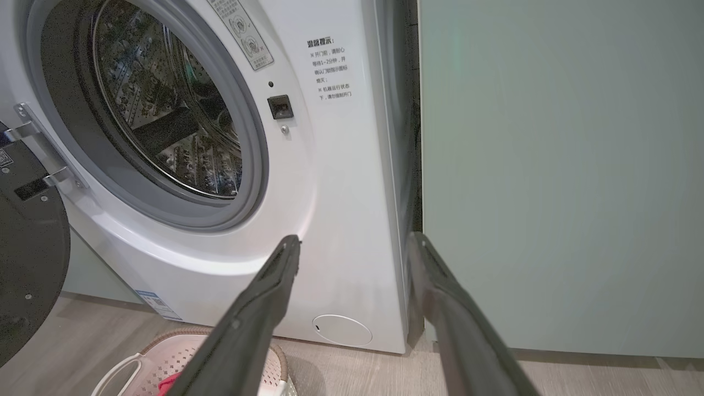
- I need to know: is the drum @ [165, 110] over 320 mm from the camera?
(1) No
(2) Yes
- (2) Yes
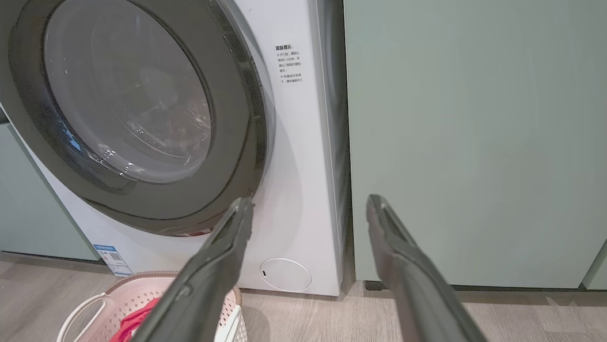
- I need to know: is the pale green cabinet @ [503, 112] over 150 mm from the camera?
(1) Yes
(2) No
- (1) Yes
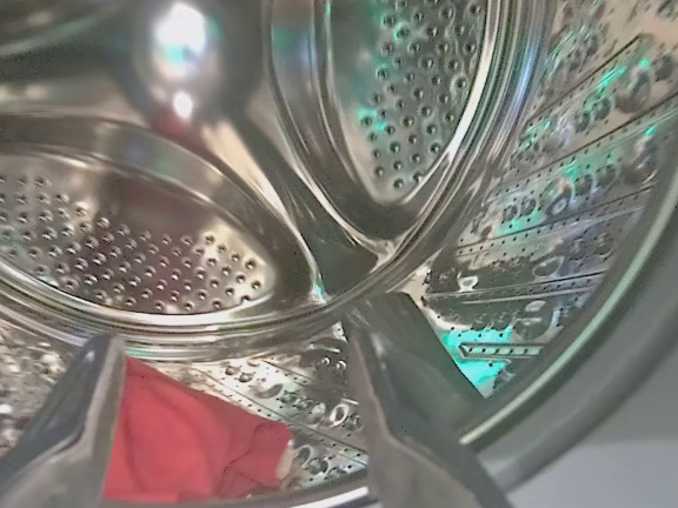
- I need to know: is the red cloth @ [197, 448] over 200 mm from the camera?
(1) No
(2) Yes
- (2) Yes
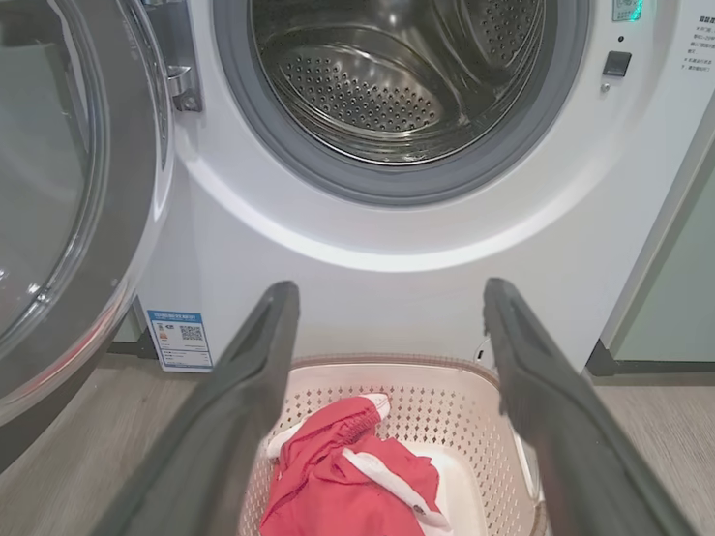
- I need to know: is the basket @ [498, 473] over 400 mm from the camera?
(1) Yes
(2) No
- (1) Yes
